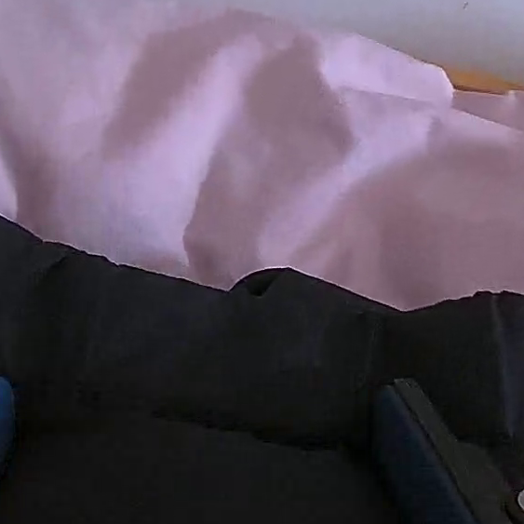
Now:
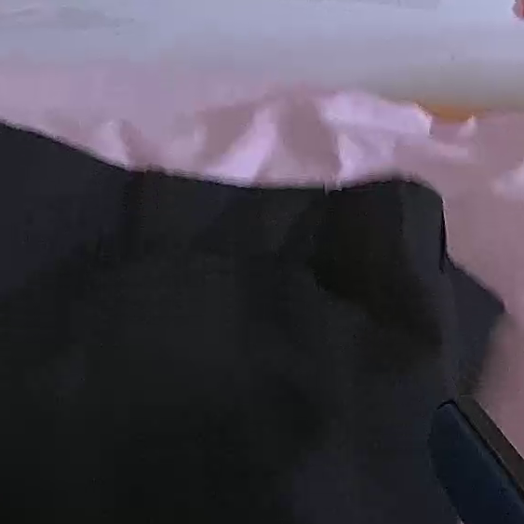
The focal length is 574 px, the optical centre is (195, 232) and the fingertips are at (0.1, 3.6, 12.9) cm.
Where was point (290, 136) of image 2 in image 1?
[258, 96]
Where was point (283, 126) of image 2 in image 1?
[249, 79]
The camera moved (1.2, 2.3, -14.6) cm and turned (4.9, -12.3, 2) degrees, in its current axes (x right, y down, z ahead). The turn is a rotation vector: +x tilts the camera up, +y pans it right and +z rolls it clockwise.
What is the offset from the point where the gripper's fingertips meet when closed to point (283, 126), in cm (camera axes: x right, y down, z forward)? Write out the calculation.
Match in image 1: (249, 79)
Lens distortion: small
With the camera's turn undone = (249, 79) rotated by (-4.9, 12.3, -2) degrees = (371, 121)
Parallax in x = 371 - 283 = 88 px
Pixels from centre = 371 - 195 = 176 px
Depth = (focal length · move right - pixels from centre · move ahead) / parallax = (574 · 1.2 - 176 · (-14.6)) / 88 = (688.8 - (-2569.6)) / 88 = 3258.4 / 88 = 37.0 cm
Right of the camera ≈ 5.8 cm
Down from the camera ≈ -7.0 cm
From the fingertips = (right, down, depth) - fingertips = (5.8, -7.0, 37.0) - (0.1, 3.6, 12.9) = (5.7, -10.6, 24.1) cm
Would the fingertips close on that exact spot? no
